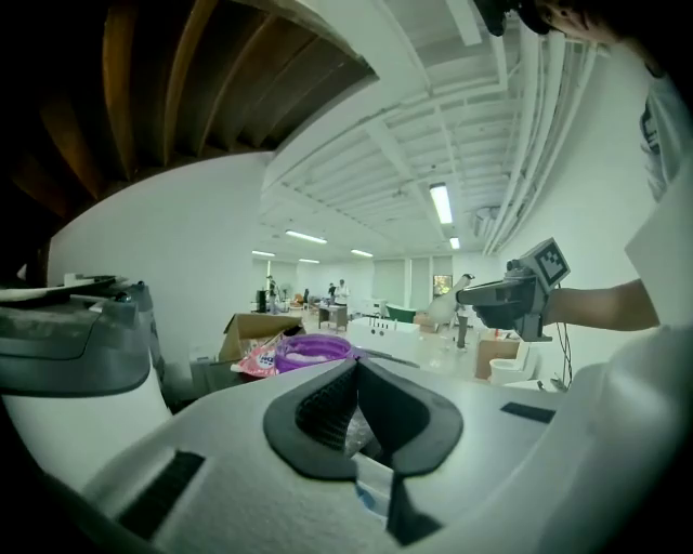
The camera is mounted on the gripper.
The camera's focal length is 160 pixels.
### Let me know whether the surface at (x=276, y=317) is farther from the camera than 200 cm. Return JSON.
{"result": false}

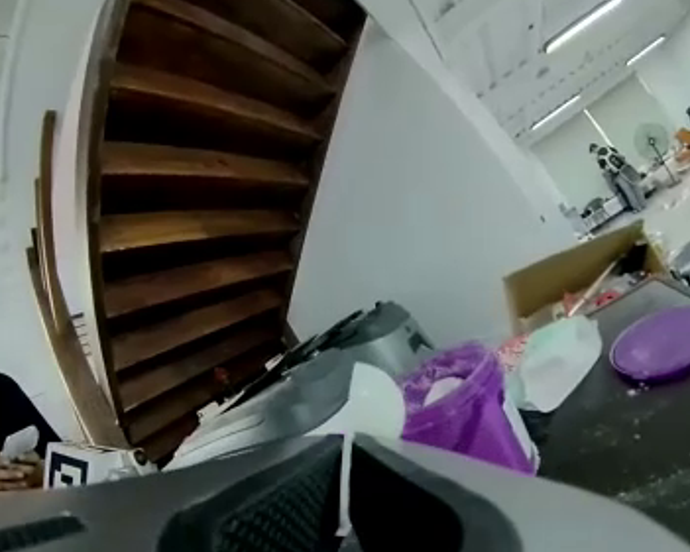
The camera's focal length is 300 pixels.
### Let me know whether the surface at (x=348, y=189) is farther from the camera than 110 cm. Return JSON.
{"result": true}

